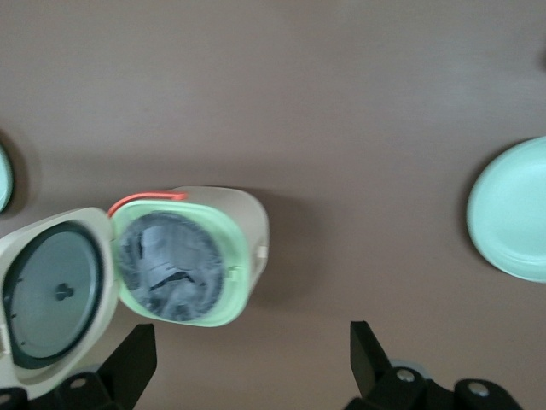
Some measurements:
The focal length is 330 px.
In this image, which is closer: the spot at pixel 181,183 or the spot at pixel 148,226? the spot at pixel 148,226
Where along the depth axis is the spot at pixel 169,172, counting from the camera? approx. 56.4 cm
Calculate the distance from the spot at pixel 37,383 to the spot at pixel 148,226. approx. 18.4 cm
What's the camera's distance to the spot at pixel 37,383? approx. 32.1 cm
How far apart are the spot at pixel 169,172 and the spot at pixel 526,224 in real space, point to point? approx. 55.1 cm
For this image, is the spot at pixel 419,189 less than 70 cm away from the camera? yes
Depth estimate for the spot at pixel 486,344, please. approx. 51.5 cm
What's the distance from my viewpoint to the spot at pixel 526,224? approx. 45.5 cm
